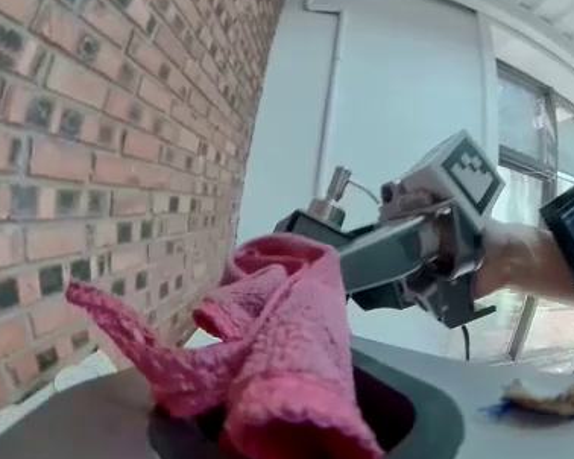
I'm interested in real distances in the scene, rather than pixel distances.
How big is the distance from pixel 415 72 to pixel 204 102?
116.9 centimetres

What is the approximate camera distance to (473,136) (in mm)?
1005

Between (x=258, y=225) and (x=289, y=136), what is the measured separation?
1.632 feet

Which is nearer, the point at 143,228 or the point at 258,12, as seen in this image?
the point at 143,228

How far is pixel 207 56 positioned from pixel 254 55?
0.447 metres

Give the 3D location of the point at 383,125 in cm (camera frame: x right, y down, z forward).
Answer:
(50.2, -55.6, 107.4)

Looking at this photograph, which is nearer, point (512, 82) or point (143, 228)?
point (143, 228)

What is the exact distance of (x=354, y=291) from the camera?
134 mm

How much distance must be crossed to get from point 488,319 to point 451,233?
7.295ft

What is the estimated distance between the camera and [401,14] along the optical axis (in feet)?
3.231

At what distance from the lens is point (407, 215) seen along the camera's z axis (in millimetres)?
171

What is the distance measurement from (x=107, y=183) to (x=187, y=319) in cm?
57.9

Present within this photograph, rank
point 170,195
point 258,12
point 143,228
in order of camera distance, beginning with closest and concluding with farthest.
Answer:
point 143,228
point 170,195
point 258,12

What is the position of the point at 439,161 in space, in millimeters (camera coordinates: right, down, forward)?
(112, -50, 142)

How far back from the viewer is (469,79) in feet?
3.175

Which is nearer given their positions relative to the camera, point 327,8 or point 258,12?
point 258,12

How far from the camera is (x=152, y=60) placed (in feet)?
1.292

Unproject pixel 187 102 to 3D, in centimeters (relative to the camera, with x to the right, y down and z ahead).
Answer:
(-28.2, -34.3, 56.6)

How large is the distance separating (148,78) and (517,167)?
2.233 m

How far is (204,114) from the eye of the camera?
0.668m

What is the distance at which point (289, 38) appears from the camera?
1.095 meters

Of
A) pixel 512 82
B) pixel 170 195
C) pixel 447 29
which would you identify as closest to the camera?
pixel 170 195

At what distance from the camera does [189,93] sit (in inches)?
22.13
